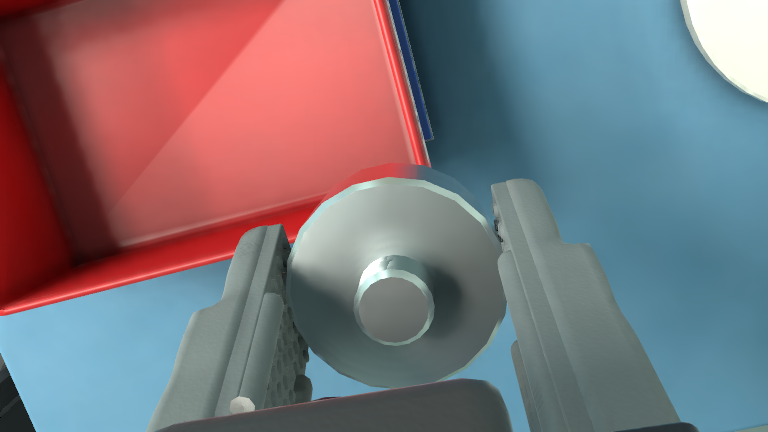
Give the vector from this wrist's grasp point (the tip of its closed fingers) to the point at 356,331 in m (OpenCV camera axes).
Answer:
(-0.009, 0.016, -0.014)

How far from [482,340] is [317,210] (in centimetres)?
4.5

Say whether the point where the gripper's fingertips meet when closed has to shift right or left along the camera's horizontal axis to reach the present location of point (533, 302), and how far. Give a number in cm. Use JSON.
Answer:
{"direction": "right", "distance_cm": 2.2}

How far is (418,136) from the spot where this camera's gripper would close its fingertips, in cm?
6.3

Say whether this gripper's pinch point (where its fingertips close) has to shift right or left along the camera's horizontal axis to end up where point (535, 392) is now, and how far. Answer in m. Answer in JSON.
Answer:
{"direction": "right", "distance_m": 0.019}

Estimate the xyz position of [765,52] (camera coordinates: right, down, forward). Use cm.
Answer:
(15.1, -6.5, 26.4)

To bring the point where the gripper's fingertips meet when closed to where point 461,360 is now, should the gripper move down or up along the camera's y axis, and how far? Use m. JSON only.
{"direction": "down", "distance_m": 0.023}

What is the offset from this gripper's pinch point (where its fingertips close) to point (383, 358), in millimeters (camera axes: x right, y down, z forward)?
(-3, 22, -13)

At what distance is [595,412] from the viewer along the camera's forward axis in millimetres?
88

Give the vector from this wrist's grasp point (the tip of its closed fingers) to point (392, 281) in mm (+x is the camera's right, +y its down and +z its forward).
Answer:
(-1, 4, -30)

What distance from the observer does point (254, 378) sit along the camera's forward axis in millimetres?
110

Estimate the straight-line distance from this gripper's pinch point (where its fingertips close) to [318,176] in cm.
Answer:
12.0

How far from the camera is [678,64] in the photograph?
28.0 cm

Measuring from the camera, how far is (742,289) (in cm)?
30.4

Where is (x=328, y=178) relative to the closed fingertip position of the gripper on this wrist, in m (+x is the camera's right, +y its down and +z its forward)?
(-0.026, -0.024, 0.114)

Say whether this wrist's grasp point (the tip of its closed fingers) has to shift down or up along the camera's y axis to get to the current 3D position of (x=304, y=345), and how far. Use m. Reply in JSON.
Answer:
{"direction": "down", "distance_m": 0.021}

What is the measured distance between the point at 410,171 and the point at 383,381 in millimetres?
47

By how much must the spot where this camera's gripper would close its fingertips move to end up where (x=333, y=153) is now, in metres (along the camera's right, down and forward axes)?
(-0.023, -0.034, 0.111)

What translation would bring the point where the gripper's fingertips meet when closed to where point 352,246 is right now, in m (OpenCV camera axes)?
(-0.010, -0.002, -0.018)

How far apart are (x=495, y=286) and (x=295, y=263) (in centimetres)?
4.2
